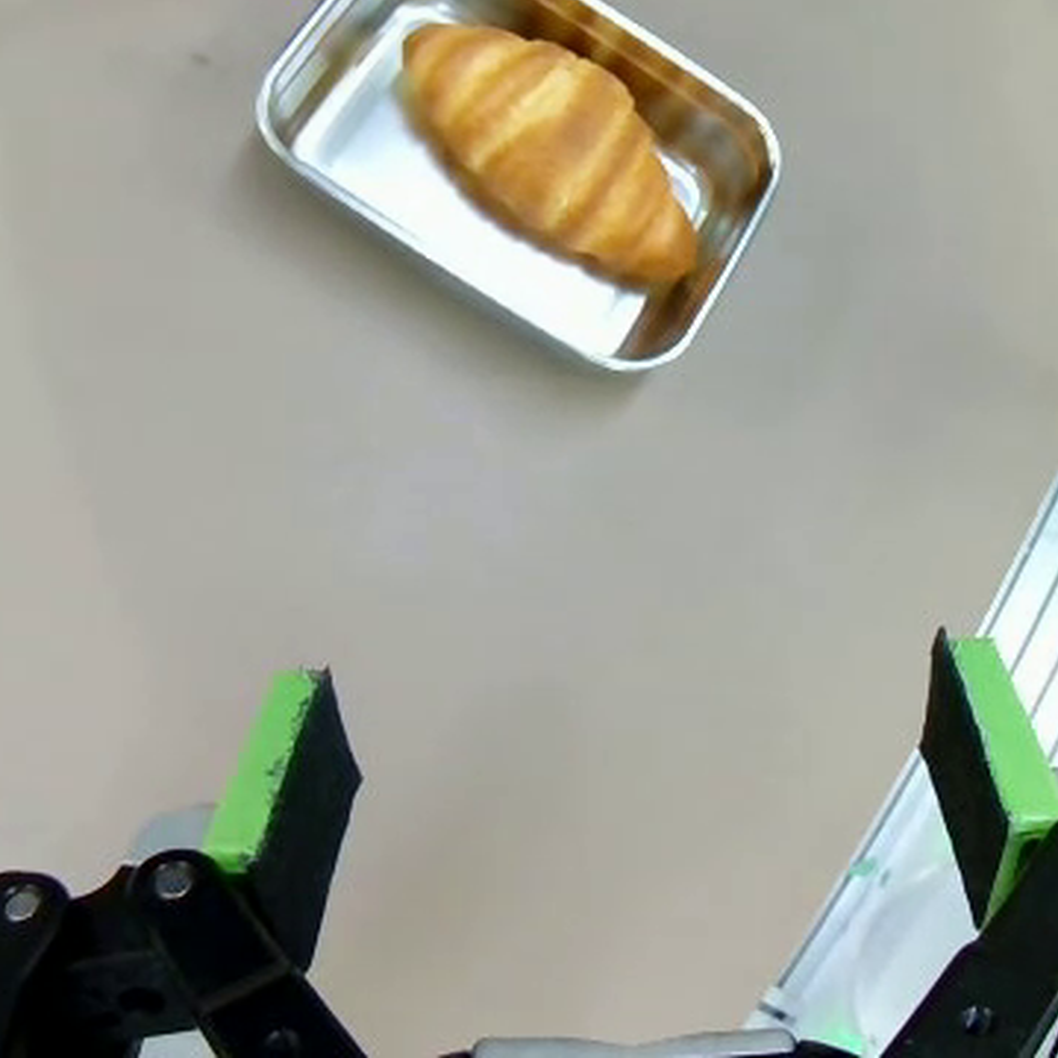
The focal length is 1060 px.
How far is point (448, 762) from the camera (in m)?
0.397
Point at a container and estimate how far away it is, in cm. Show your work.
Position in the image: (374, 142)
Edge pixels: (315, 9), (729, 272)
Size in pixels = sqrt((729 - 315)^2 + (272 - 9)^2) = 490 px
Physical size ≈ 20.3 cm
Depth = focal length * physical size / size in pixels = 1060 * 20.3 / 490 = 43.9 cm
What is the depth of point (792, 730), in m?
0.439
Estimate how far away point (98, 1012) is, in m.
0.090
